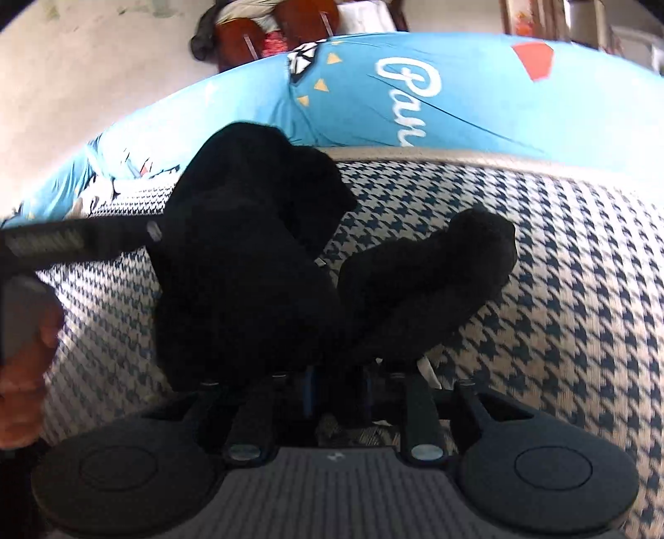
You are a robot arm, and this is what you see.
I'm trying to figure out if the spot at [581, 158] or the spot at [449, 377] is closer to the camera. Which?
the spot at [449, 377]
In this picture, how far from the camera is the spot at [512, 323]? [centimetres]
19.4cm
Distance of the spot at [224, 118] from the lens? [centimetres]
48.9cm
